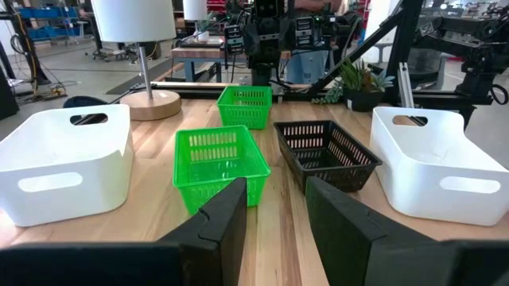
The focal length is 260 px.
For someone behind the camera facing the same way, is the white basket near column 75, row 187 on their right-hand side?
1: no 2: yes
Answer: 1
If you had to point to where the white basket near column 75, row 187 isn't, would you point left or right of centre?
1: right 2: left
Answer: 1
